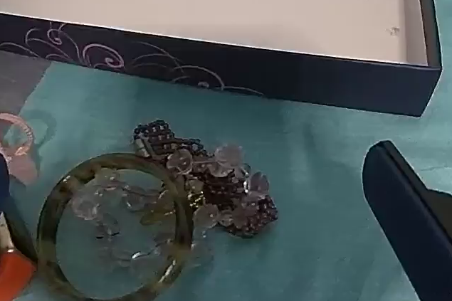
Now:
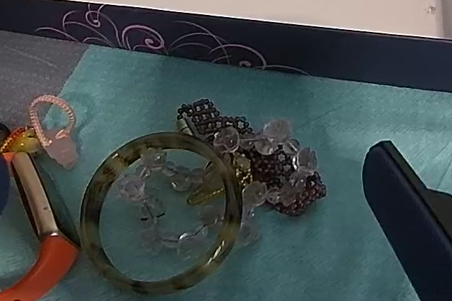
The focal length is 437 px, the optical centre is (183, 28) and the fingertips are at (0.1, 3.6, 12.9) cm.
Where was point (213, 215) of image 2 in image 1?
[165, 236]
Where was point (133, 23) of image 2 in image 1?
[93, 41]
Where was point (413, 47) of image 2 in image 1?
[371, 71]
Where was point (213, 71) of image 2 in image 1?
[171, 91]
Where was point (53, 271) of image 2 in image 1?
[10, 286]
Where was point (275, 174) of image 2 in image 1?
[228, 196]
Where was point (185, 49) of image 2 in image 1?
[144, 69]
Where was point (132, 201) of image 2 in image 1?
[87, 220]
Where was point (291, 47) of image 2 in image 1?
[249, 69]
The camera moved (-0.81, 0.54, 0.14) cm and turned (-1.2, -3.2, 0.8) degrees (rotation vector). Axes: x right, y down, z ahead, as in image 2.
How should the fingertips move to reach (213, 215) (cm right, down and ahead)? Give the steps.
Same point in image 1: (165, 236)
Lens distortion: too large to triangulate
Depth by eye ~ 15.0 cm
Right of the camera ~ 1.1 cm
Down from the camera ~ 6.9 cm
From the fingertips = (right, down, depth) - fingertips = (1.1, 6.9, 15.0) - (0.1, 3.6, 12.9) = (1.0, 3.3, 2.1) cm
Between the fingers? no
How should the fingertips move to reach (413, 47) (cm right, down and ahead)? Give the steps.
Same point in image 1: (371, 71)
Lens distortion: too large to triangulate
Depth by eye ~ 16.1 cm
Right of the camera ~ 9.4 cm
Down from the camera ~ 0.8 cm
From the fingertips = (right, down, depth) - fingertips = (9.4, 0.8, 16.1) - (0.1, 3.6, 12.9) = (9.3, -2.8, 3.2) cm
Between the fingers? no
